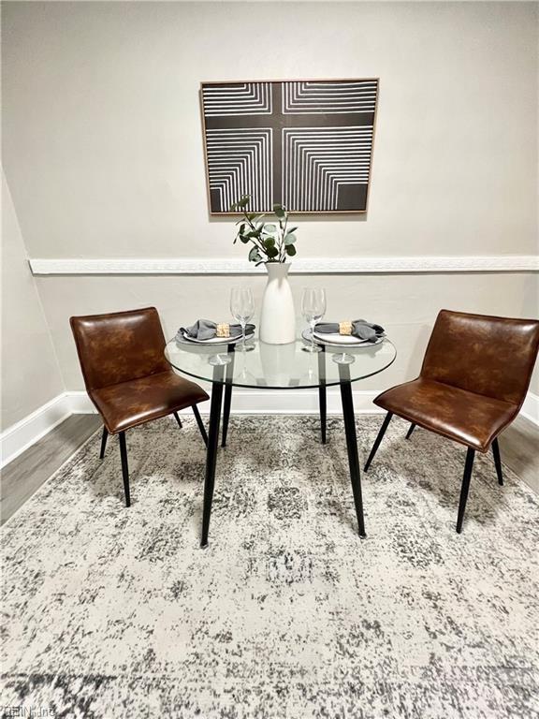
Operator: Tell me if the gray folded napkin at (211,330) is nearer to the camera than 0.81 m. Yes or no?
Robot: No
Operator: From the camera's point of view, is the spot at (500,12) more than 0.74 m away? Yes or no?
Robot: Yes
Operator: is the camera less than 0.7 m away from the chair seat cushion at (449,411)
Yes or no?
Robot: No
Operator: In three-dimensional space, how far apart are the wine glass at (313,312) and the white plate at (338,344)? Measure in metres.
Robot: 0.14
